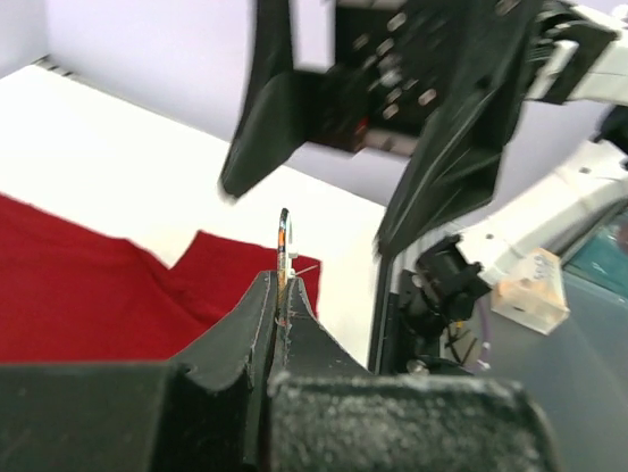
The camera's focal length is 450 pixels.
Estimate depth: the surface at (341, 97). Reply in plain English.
In camera coordinates, the surface at (341, 97) has a depth of 25.6 centimeters.
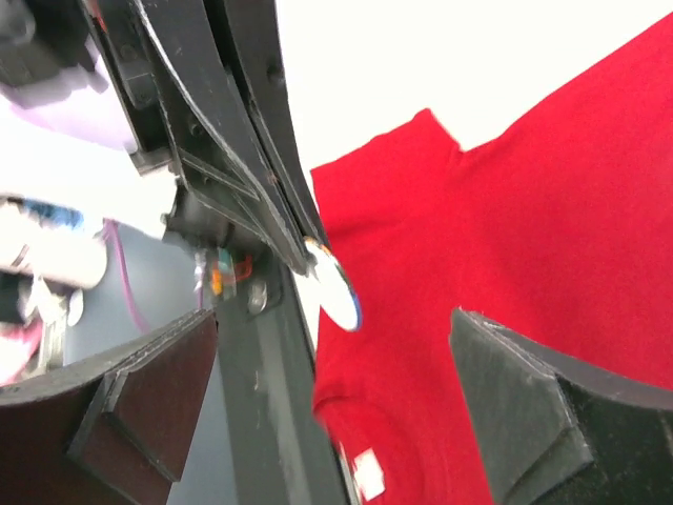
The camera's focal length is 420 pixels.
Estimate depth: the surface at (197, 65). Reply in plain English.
In camera coordinates, the surface at (197, 65) has a depth of 15.1 centimeters.
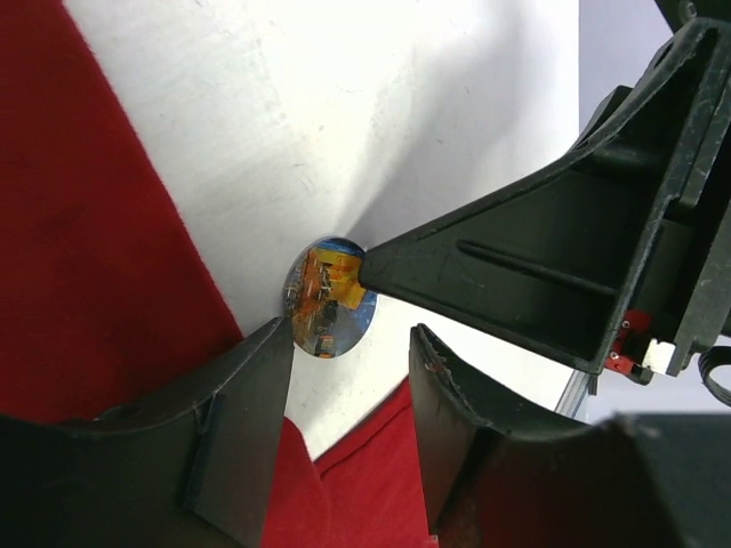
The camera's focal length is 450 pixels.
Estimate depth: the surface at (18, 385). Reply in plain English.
In camera coordinates, the surface at (18, 385) has a depth of 9.1 centimeters.
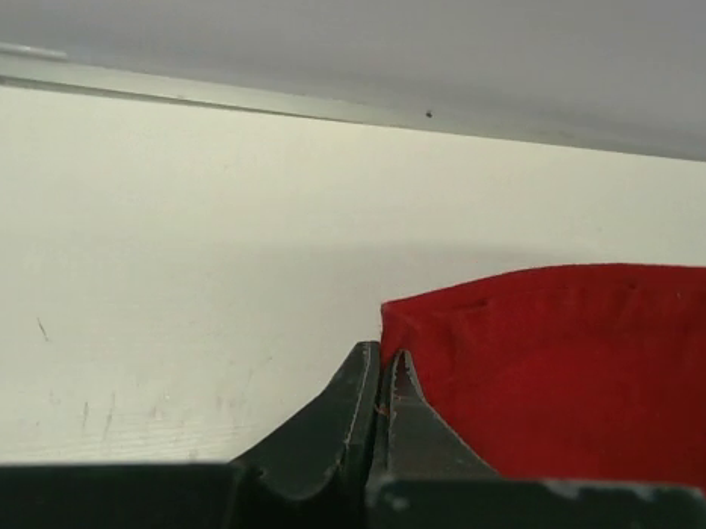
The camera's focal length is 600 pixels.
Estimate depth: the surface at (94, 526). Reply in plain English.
In camera coordinates, the surface at (94, 526) has a depth of 3.2 centimeters.
